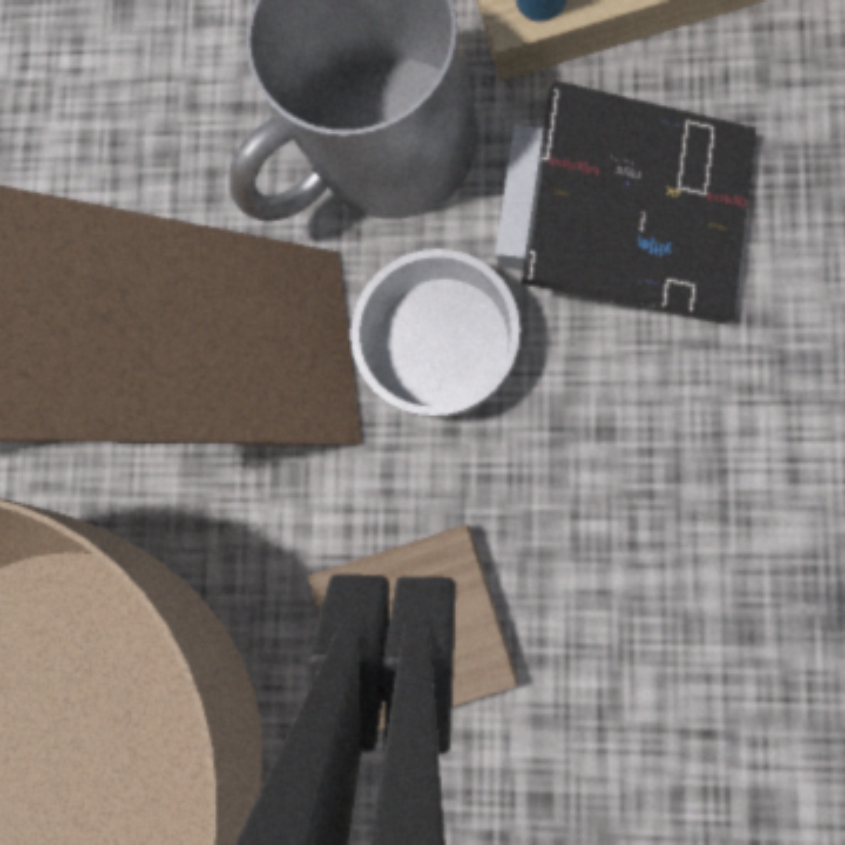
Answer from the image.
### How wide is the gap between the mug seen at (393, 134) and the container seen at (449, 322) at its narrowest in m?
0.023 m.

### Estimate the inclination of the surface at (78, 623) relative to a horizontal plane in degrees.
0 degrees.

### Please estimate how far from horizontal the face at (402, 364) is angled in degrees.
0 degrees.

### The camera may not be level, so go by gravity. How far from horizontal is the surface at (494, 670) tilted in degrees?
1 degree.

